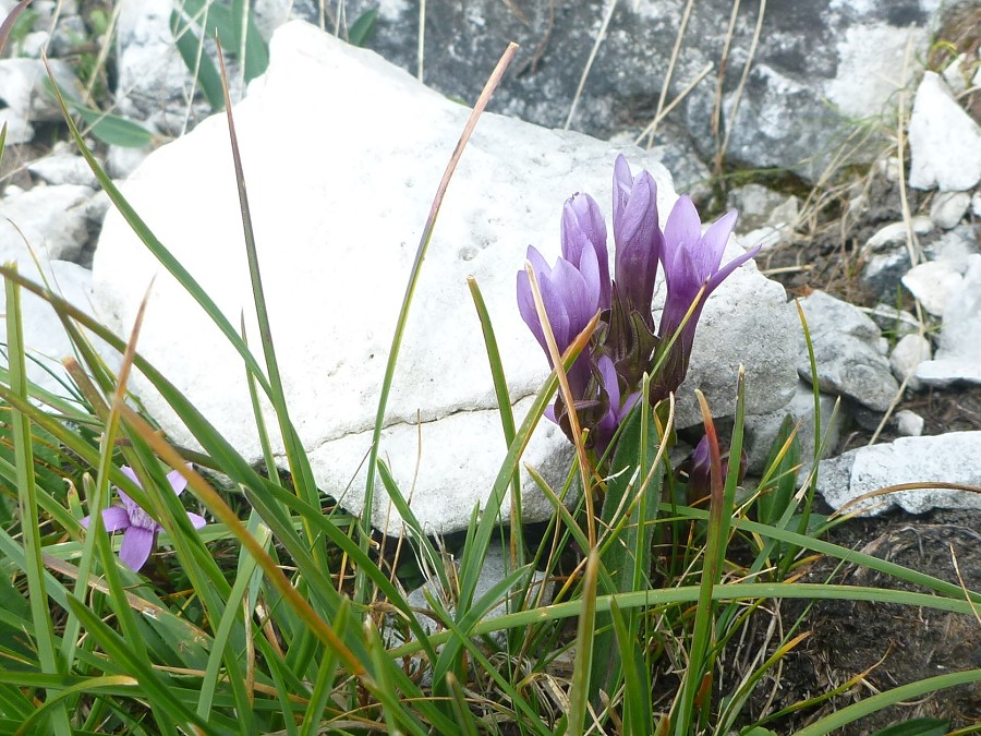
Operator: I'm curious how long the green grass blade @ (x=411, y=292) is. Use centimetres. Round it.
Robot: 11
Operator: Before I go further, how long is the green leaf @ (x=628, y=535)? Use centimetres. Round it.
Robot: 6
Operator: What length does the grey stone @ (x=366, y=273) have? Use centimetres. Round it.
Robot: 18
Operator: farther from camera: the grey stone @ (x=366, y=273) or the green leaf @ (x=628, y=535)?
Robot: grey stone
